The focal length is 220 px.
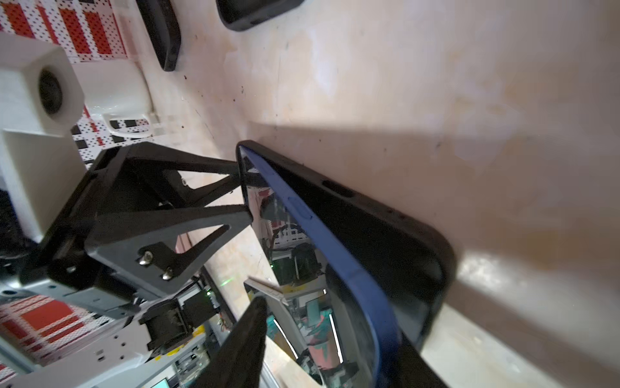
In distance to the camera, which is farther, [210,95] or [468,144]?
[210,95]

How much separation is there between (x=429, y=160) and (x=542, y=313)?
0.054m

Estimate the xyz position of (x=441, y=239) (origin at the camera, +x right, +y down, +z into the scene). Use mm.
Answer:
(45, 17, 77)

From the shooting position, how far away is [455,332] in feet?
0.290

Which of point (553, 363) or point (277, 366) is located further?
point (277, 366)

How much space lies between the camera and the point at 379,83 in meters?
0.076

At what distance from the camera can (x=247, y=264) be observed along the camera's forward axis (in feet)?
0.892

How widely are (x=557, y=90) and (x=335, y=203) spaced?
2.78 inches

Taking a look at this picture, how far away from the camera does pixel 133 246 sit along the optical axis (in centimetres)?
11.8

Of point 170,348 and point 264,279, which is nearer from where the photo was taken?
point 264,279

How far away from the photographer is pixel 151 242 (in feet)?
0.402

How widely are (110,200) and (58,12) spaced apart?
555mm

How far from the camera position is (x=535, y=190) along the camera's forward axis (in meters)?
0.056

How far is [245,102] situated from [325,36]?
8.2cm

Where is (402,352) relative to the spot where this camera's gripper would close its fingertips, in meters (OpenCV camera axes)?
(0.027, -0.006, -0.031)

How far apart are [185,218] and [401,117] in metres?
0.127

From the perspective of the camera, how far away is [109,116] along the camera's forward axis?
1.211 ft

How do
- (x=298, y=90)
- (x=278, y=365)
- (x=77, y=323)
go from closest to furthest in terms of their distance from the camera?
(x=298, y=90) < (x=278, y=365) < (x=77, y=323)

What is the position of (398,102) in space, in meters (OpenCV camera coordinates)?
(0.029, -0.027, 0.074)

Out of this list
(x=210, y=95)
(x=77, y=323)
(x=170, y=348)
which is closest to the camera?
(x=210, y=95)

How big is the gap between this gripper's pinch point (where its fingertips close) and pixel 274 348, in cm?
25.9

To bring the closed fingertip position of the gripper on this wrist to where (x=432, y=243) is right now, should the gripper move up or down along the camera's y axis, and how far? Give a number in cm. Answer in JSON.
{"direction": "up", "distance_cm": 3.3}

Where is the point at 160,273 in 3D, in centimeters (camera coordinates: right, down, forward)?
(-9.9, 5.0, 13.8)

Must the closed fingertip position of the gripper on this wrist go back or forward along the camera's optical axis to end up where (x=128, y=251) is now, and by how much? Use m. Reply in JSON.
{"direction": "forward", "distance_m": 0.023}

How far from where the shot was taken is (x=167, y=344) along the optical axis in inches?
16.44

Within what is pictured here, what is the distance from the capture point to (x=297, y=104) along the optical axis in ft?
0.361

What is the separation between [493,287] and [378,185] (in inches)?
1.96
